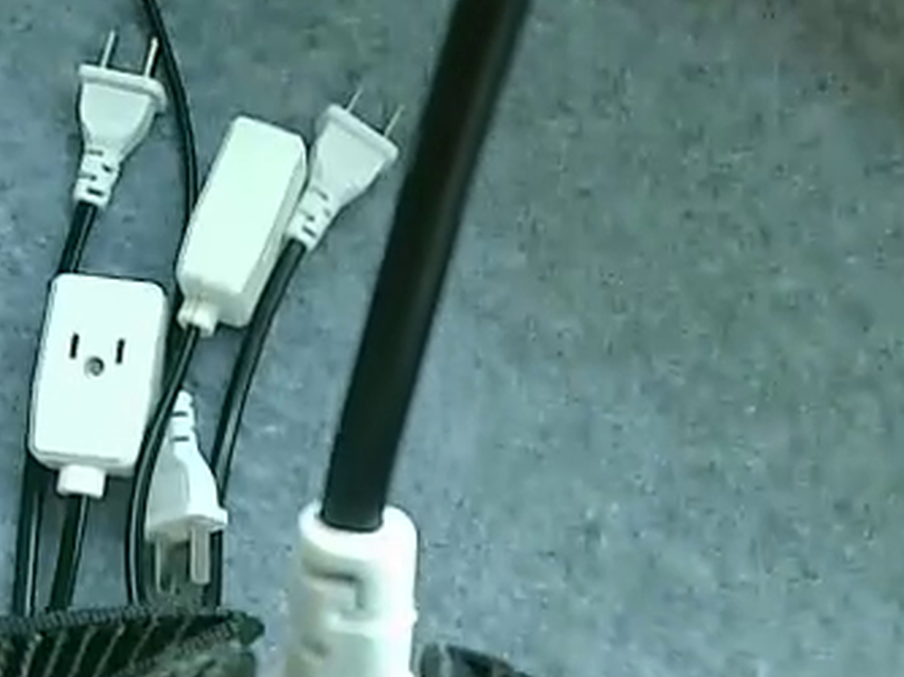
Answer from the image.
The longest side of the white plug at (104,331) is approximately 5.7cm.
From the image, the width of the white plug at (104,331) is estimated at 3.0cm.
The depth of the white plug at (104,331) is 32.0cm.
